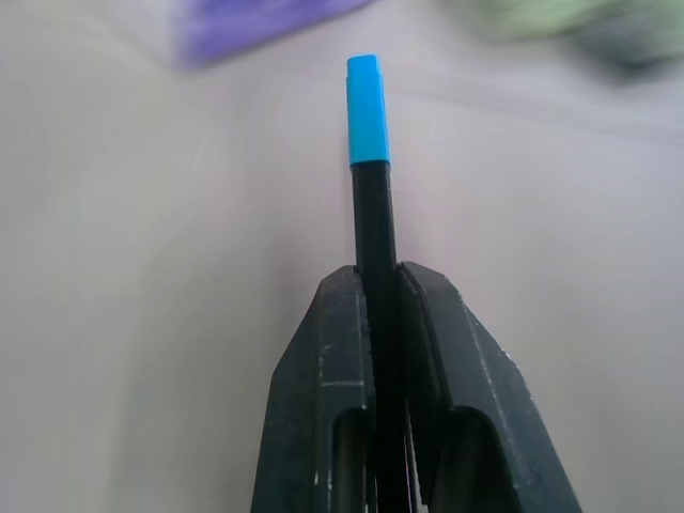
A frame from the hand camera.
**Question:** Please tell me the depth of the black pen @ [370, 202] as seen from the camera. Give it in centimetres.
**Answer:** 9.4 centimetres

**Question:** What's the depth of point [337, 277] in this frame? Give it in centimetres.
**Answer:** 8.7 centimetres

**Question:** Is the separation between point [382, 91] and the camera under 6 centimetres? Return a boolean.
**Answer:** false

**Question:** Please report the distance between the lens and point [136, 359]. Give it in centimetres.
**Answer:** 10.4 centimetres

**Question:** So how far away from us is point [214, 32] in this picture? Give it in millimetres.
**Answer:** 168 millimetres

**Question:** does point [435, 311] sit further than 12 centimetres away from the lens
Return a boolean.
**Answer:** false

